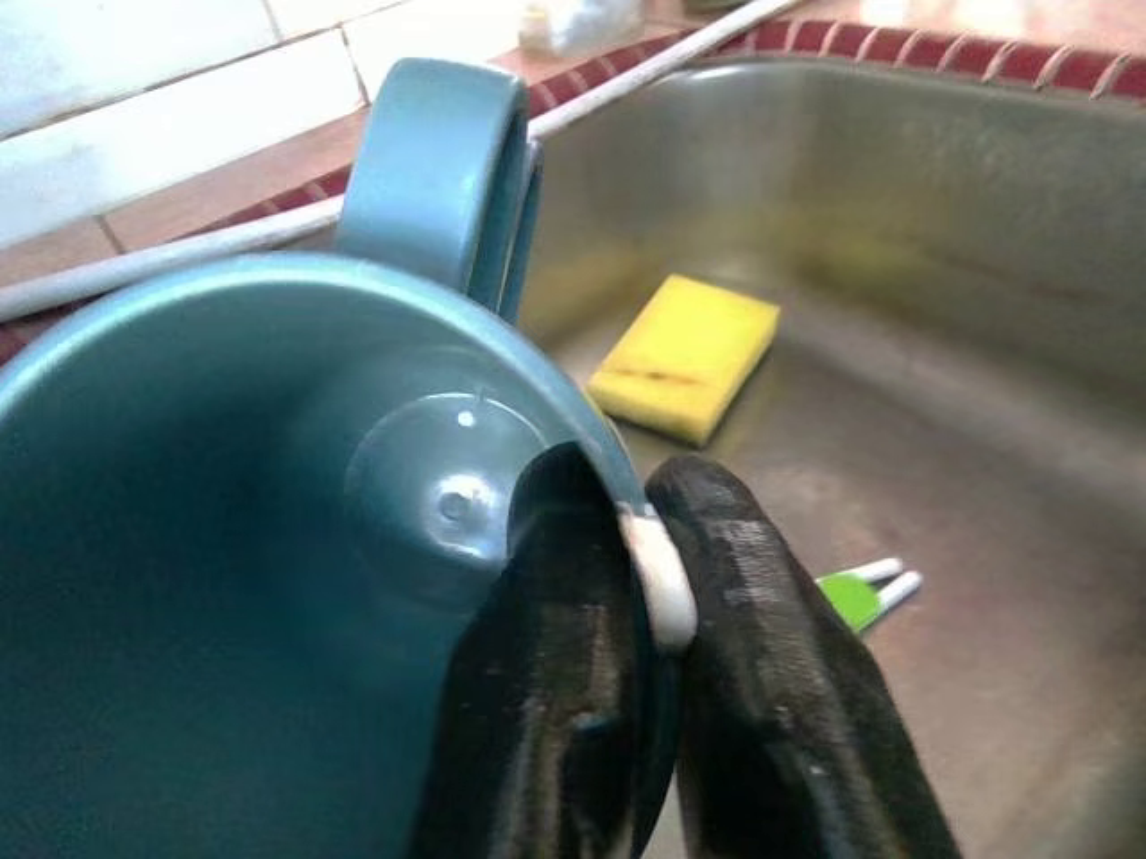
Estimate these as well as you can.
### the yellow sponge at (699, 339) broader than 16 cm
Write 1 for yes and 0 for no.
0

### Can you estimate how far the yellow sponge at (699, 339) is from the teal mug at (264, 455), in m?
0.288 m.

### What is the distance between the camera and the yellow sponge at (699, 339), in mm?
378 mm.

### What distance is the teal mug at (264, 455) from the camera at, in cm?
12.0 cm.

